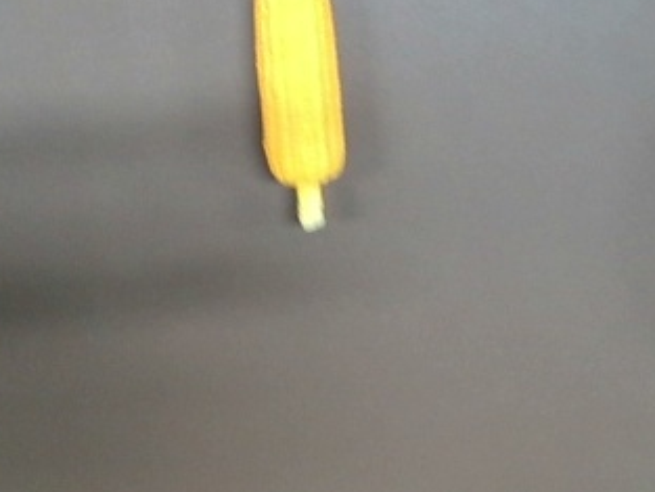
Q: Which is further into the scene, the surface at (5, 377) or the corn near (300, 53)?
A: surface at (5, 377)
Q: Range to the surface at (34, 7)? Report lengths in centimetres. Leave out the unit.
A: 50.9
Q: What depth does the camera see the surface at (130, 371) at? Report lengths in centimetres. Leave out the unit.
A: 57.8
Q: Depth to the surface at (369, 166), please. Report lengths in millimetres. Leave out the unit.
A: 535
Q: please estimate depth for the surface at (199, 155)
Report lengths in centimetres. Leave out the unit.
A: 53.5
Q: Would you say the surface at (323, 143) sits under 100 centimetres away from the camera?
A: yes
